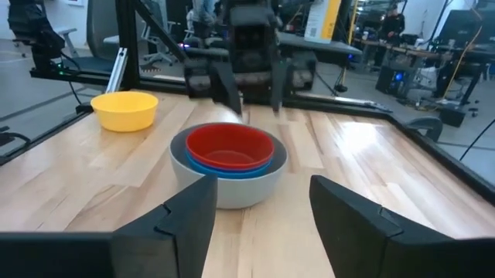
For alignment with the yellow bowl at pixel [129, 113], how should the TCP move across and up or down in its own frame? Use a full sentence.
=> Move the gripper 21.6 centimeters to the left and 5.4 centimeters down.
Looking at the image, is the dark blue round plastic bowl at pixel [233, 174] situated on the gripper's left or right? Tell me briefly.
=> Left!
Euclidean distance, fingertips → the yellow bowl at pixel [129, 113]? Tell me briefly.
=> It's 40.2 centimeters.
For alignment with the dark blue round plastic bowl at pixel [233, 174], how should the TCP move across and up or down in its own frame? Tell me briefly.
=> Move 2.5 centimeters to the left and 8.0 centimeters down.
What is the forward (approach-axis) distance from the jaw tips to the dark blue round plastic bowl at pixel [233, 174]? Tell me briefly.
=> I'd say 15.6 centimeters.
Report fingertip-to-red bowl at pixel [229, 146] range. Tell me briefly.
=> 27.7 centimeters in a straight line.
